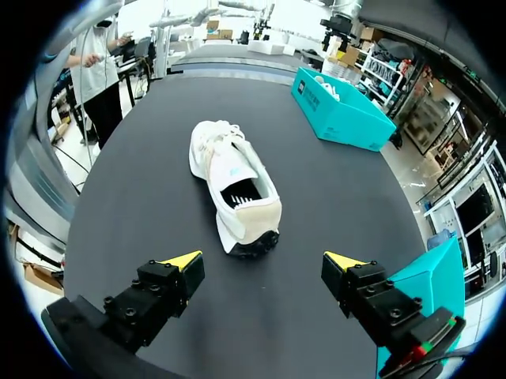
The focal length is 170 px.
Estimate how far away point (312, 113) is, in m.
0.490
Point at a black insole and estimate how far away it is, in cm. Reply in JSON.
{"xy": [245, 189], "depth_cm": 23.5}
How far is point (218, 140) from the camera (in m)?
0.247
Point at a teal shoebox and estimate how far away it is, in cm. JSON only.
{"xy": [352, 121], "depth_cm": 41.4}
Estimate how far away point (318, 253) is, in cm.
27.4
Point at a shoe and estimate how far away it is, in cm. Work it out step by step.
Location: (224, 159)
Endpoints: (211, 197), (266, 173)
Apparent span = √((266 - 211)² + (197 - 173)²) = 60 px
Real span ≈ 8.0 cm
Distance from the camera = focal length · real span / apparent span = 170 · 8.0 / 60 = 22.7 cm
